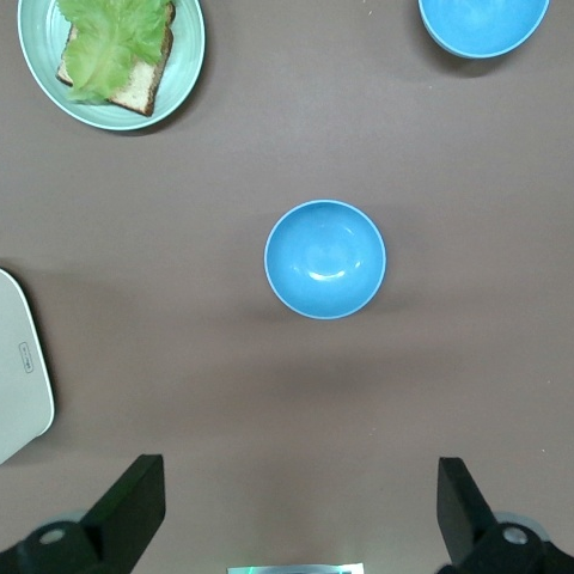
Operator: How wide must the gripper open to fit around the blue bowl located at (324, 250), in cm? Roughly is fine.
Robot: It measures about 14 cm.
